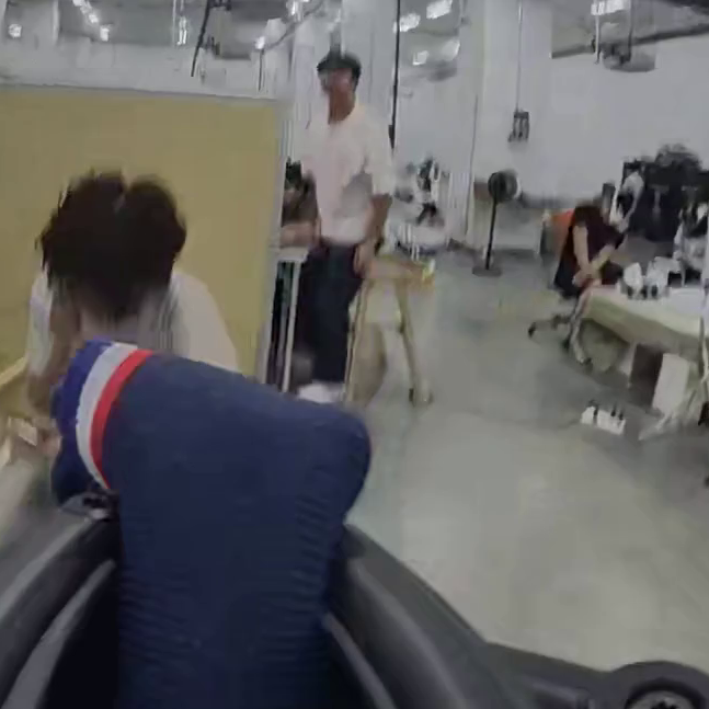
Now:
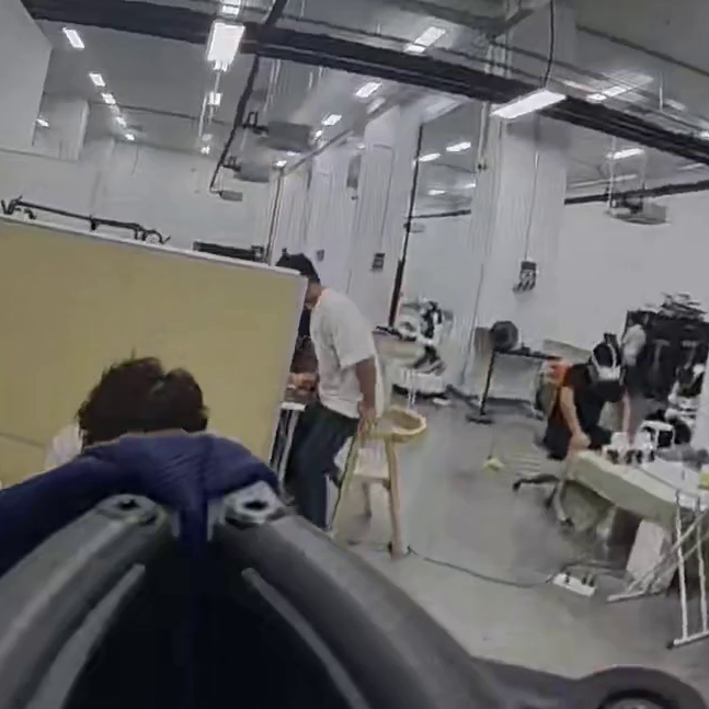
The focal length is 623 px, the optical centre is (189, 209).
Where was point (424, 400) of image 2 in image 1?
[428, 254]
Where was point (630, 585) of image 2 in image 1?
[659, 421]
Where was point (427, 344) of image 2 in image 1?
[426, 201]
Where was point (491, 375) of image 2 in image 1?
[493, 227]
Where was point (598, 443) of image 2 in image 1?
[611, 279]
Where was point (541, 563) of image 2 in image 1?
[566, 403]
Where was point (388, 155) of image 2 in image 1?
[367, 21]
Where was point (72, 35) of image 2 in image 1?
out of view
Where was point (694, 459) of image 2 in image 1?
out of view
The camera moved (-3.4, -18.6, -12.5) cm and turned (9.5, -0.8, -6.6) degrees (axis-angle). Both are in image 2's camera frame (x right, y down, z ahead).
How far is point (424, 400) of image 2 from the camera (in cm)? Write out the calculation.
In image 1: (428, 254)
Lens distortion: too large to triangulate
Estimated depth ≈ 692.0 cm
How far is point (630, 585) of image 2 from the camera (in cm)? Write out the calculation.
In image 1: (659, 421)
Lens distortion: too large to triangulate
Estimated depth ≈ 236.6 cm
